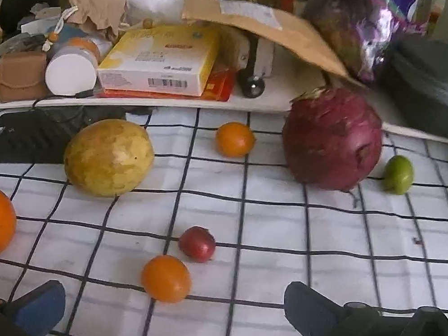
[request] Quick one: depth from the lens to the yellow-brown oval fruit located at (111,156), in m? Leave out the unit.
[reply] 0.217
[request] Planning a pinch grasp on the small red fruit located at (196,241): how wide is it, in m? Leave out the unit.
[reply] 0.022
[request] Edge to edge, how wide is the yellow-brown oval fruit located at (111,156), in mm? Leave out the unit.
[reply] 63
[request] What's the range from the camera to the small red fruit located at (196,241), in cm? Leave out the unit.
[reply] 20.1
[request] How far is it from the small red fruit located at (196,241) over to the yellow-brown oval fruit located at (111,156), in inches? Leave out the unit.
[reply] 3.1
